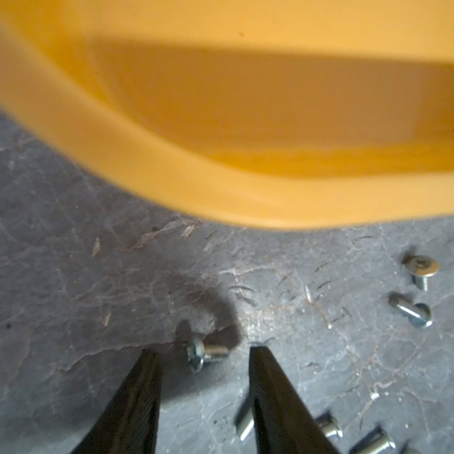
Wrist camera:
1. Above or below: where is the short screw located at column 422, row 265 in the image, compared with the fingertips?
above
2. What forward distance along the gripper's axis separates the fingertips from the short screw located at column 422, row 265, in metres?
0.033
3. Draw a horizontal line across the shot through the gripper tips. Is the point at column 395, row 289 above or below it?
above
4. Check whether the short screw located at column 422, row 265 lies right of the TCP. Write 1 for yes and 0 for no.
1
